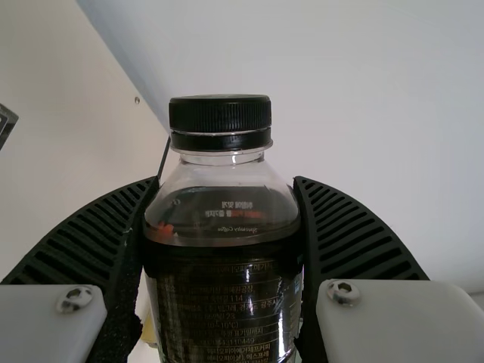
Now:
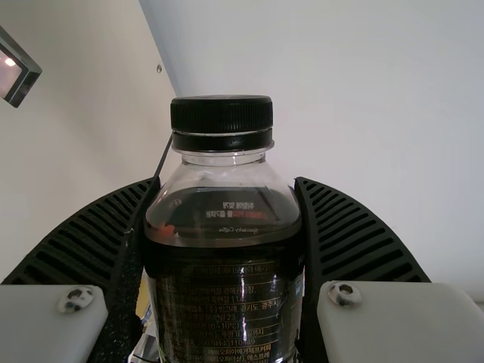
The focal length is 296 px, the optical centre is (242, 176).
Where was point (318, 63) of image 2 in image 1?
[278, 66]
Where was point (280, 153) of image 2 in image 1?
[268, 158]
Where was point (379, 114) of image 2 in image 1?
[350, 103]
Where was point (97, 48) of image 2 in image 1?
[70, 90]
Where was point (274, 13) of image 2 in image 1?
[226, 29]
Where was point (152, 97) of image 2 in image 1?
[134, 127]
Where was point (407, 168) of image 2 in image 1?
[393, 150]
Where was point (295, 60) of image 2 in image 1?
[257, 68]
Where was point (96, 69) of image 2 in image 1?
[72, 109]
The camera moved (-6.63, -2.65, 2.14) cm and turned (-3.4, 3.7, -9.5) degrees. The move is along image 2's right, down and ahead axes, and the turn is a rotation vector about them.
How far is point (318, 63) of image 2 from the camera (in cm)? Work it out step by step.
Same point in image 1: (278, 66)
Lens distortion: small
With the camera's turn undone = (278, 66) rotated by (3.4, -3.7, 9.5) degrees = (279, 53)
Parallax in x = 279 - 318 = -39 px
Pixels from centre = 279 - 242 = 37 px
Depth = (focal length * move right - pixels from centre * move ahead) / parallax = (296 * (-6.63) - 37 * 2.14) / (-39) = (-1962.48 - 79.18) / (-39) = -2041.66 / (-39) = 52.4 cm
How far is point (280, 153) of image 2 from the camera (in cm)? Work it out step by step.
Same point in image 1: (268, 158)
Lens distortion: small
With the camera's turn undone = (268, 158) rotated by (3.4, -3.7, 9.5) degrees = (253, 143)
Parallax in x = 253 - 280 = -27 px
Pixels from centre = 253 - 242 = 11 px
Depth = (focal length * move right - pixels from centre * move ahead) / parallax = (296 * (-6.63) - 11 * 2.14) / (-27) = (-1962.48 - 23.54) / (-27) = -1986.02 / (-27) = 73.6 cm
